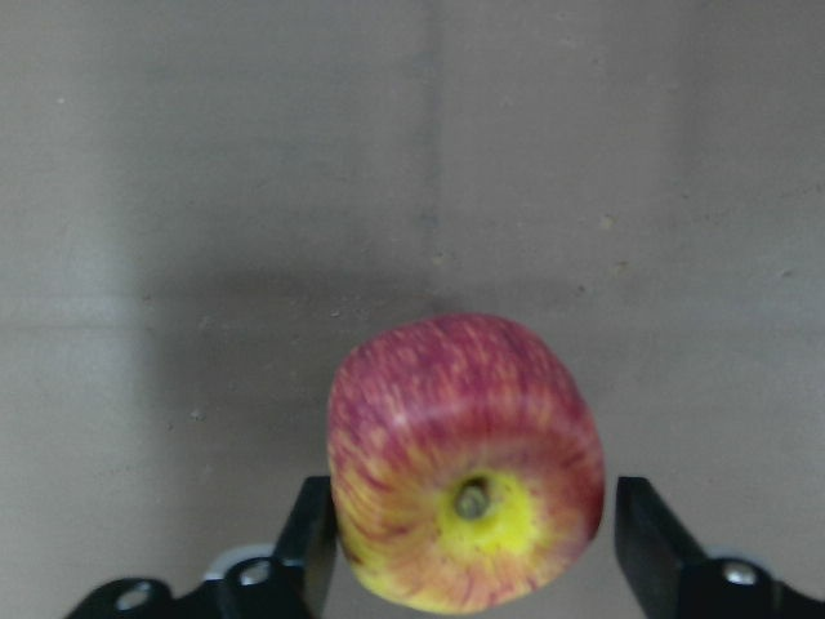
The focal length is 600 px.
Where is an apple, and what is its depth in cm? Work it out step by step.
Pixel: (465, 448)
Edges: (332, 487), (597, 437)
Span in pixels = √((597 − 332)² + (487 − 437)²) = 270 px
Physical span ≈ 6.4 cm
Distance = focal length × physical span ÷ span in pixels = 600 × 6.4 ÷ 270 = 14.2 cm
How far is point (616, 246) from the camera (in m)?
0.187
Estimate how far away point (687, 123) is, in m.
0.180
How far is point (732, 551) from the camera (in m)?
0.199
